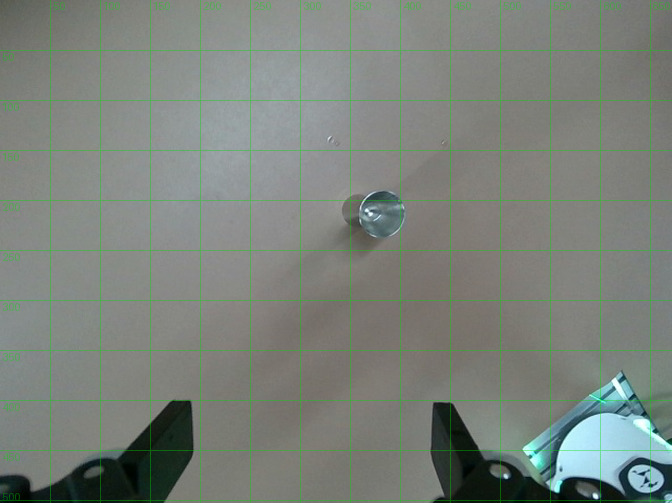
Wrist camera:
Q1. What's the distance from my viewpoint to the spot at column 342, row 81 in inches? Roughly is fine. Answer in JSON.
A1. {"result_in": 20}

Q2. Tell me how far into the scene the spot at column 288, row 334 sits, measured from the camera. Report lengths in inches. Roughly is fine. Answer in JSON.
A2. {"result_in": 21}

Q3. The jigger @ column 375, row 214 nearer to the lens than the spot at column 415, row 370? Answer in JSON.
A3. {"result": true}

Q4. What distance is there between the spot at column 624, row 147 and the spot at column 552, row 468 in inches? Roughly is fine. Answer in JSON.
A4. {"result_in": 19}

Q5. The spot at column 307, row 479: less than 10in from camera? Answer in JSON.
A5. {"result": false}

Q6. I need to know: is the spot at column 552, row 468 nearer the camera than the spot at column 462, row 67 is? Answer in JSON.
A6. {"result": false}

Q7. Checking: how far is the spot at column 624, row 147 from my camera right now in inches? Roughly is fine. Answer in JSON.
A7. {"result_in": 22}

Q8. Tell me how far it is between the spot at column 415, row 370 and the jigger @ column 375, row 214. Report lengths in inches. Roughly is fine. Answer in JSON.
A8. {"result_in": 10}

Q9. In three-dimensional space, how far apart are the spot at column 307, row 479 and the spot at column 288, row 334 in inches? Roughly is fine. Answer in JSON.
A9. {"result_in": 8}

